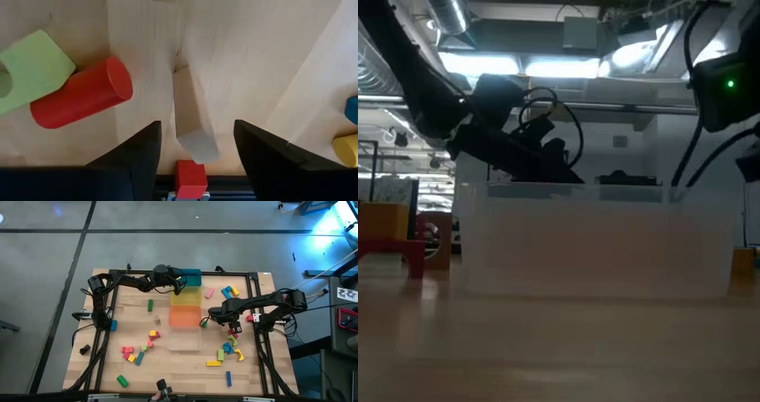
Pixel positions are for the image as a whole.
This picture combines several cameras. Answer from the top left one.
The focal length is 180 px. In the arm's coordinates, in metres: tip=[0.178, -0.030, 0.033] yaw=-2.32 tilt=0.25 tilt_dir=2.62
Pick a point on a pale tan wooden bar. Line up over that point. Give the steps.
Pale tan wooden bar: at (191, 118)
Spot straight below the gripper: (196, 131)
Gap right in the image ≈ -0.005 m
Gap up in the image ≈ 0.019 m
Image right, in the arm's axes = (cos(yaw), sin(yaw)) = (cos(-2.32), sin(-2.32)) = (-0.681, -0.732)
Image up, in the arm's axes = (-sin(yaw), cos(yaw)) = (0.732, -0.681)
Move = gap right · image right + gap up · image up = -0.005 · (-0.681, -0.732) + 0.019 · (0.732, -0.681) = (0.017, -0.009) m
New position = tip + move = (0.178, -0.030) + (0.017, -0.009) = (0.195, -0.039) m
Distance to move = √(0.017² + (-0.009)²) = 0.019 m
Lined up already (within 0.02 m)? 0.019 < 0.02, so yes
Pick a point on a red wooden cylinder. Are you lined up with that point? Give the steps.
Red wooden cylinder: at (81, 92)
Spot straight below the gripper: (196, 131)
Gap right in the image ≈ -0.067 m
Gap up in the image ≈ 0.021 m
Image right, in the arm's axes = (cos(yaw), sin(yaw)) = (cos(-2.32), sin(-2.32)) = (-0.681, -0.732)
Image up, in the arm's axes = (-sin(yaw), cos(yaw)) = (0.732, -0.681)
Move = gap right · image right + gap up · image up = -0.067 · (-0.681, -0.732) + 0.021 · (0.732, -0.681) = (0.061, 0.035) m
New position = tip + move = (0.178, -0.030) + (0.061, 0.035) = (0.239, 0.005) m
Distance to move = √(0.061² + 0.035²) = 0.070 m
Lined up (within 0.02 m)? 0.070 ≥ 0.02, so no
